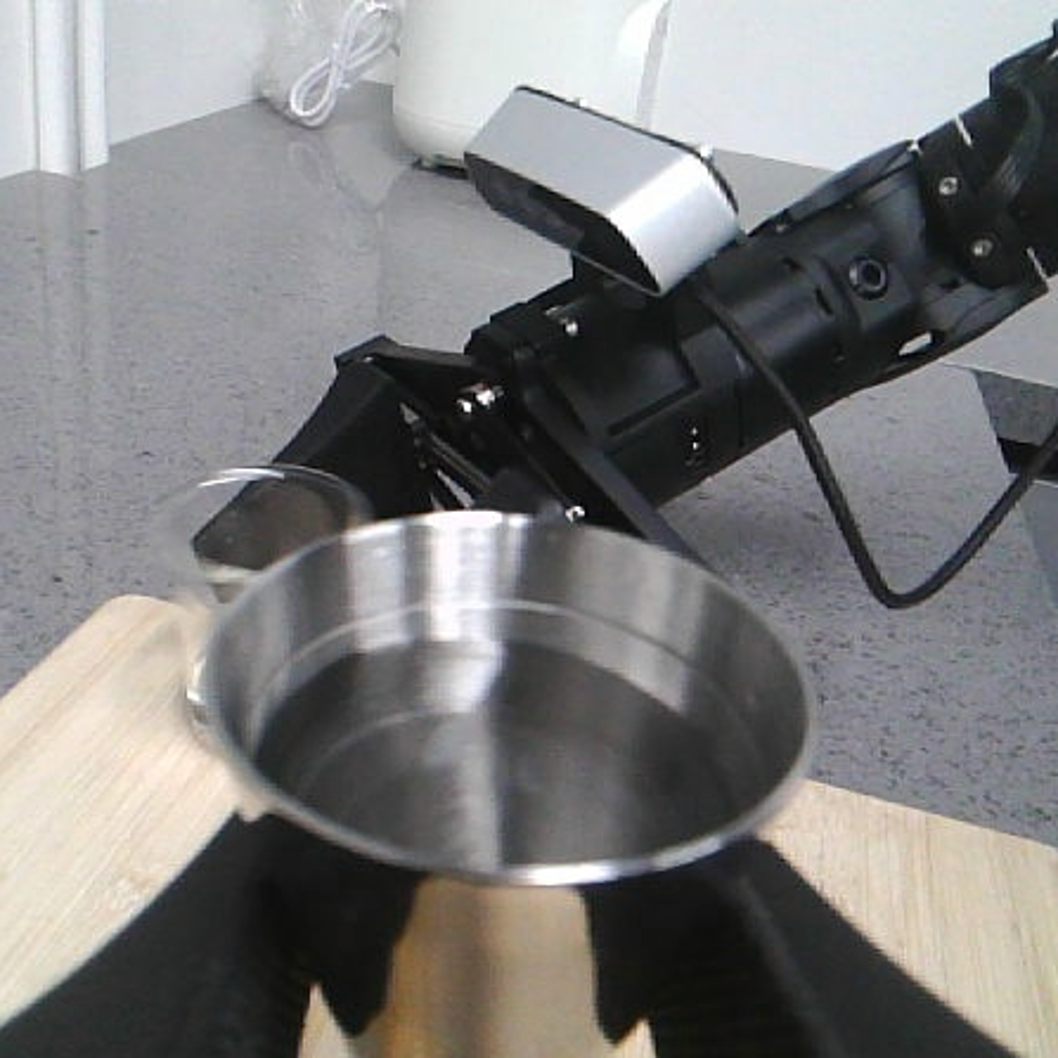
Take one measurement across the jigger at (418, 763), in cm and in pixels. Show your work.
Real size ≈ 4.2 cm
Edge pixels: (217, 626), (669, 934)
Size in pixels = sqrt((669 - 217)^2 + (934 - 626)^2) = 547 px
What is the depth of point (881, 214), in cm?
34.0
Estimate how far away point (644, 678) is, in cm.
11.1
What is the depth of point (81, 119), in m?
0.819
